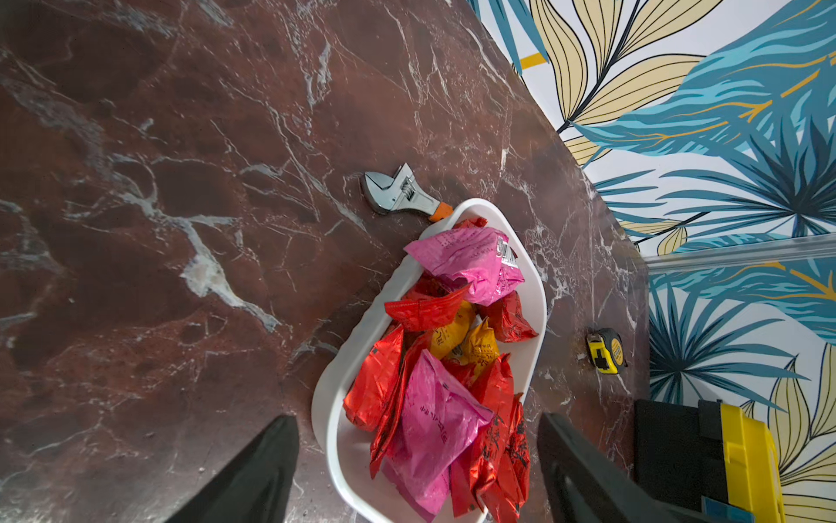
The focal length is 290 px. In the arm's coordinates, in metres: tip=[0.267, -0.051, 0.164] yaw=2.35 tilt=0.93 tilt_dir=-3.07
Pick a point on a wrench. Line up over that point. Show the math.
Wrench: pixel (398, 193)
Spot straight below the gripper: (277, 370)
Error right in the picture ≈ 0.090 m
Error up in the picture ≈ 0.141 m
Picture right, in the arm's axes = (cos(yaw), sin(yaw)) = (cos(2.35), sin(2.35)) = (-0.703, 0.711)
Picture up, in the arm's axes = (-sin(yaw), cos(yaw)) = (-0.711, -0.703)
Move = error right * picture right + error up * picture up = 0.090 * (-0.703, 0.711) + 0.141 * (-0.711, -0.703) = (-0.164, -0.035) m
Target = tip + move = (0.267, -0.051) + (-0.164, -0.035) = (0.103, -0.086) m
Length of the move = sqrt((-0.164)^2 + (-0.035)^2) = 0.168 m
Lined up to begin with (within 0.02 m)? 0.168 >= 0.02, so no
